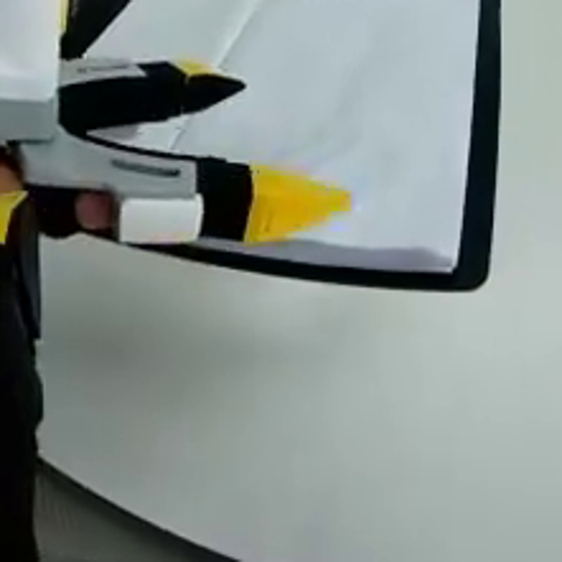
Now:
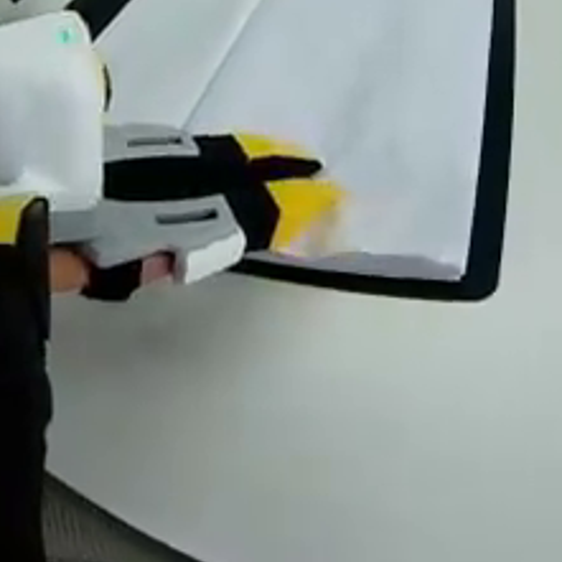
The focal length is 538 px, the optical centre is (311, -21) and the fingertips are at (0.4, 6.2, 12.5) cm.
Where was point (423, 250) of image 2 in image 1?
[416, 245]
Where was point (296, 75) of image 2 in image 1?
[288, 84]
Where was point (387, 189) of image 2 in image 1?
[379, 188]
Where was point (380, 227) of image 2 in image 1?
[373, 224]
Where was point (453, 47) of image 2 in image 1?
[442, 57]
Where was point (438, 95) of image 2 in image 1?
[427, 101]
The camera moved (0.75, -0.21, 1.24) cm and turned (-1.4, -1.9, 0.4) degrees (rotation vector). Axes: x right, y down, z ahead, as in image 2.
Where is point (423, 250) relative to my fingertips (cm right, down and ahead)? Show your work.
Match in image 1: (416, 245)
Lens distortion: large, but it mostly cancels out here
With the camera's turn undone = (416, 245) rotated by (1.4, 1.9, -0.4) degrees = (435, 230)
Disparity in y = 230 - 250 = -20 px
Pixels from centre = 230 - (-21) = 251 px
Depth = (focal length × move down - pixels from centre × move ahead) / disparity = (538 × (-0.21) - 251 × 1.24) / (-20) = (-112.98 - 311.24) / (-20) = -424.22 / (-20) = 21.2 cm
Right of the camera ≈ 4.9 cm
Down from the camera ≈ 11.9 cm
Offset = (right, down, depth) - fingertips = (4.9, 11.9, 21.2) - (0.4, 6.2, 12.5) = (4.5, 5.7, 8.7) cm
Would closing now pinch that exact spot? no
